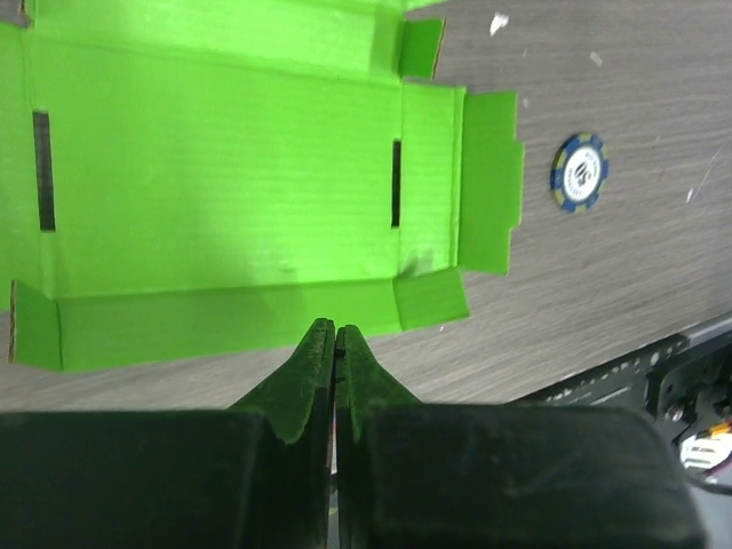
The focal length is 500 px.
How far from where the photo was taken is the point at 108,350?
15.4 cm

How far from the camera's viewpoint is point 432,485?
3.1 centimetres

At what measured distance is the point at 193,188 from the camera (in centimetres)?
16.5

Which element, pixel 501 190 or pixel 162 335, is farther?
pixel 501 190

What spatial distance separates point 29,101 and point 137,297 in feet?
0.218

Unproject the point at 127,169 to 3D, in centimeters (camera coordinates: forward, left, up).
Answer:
(15.4, 7.6, 3.3)

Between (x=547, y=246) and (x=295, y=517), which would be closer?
(x=295, y=517)

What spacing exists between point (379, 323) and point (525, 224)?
97 millimetres

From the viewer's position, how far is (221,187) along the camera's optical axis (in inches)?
6.67

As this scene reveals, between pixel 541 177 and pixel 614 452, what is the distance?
234 millimetres

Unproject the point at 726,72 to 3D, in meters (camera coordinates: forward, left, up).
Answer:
(0.300, -0.212, 0.119)

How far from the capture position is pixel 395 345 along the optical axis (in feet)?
0.752

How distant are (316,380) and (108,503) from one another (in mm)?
68

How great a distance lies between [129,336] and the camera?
15.9 centimetres

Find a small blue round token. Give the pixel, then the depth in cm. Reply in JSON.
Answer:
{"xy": [580, 172], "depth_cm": 25.6}

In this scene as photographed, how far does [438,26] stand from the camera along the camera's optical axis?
0.601 ft

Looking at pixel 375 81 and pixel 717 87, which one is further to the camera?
pixel 717 87

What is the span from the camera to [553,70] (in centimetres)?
23.4
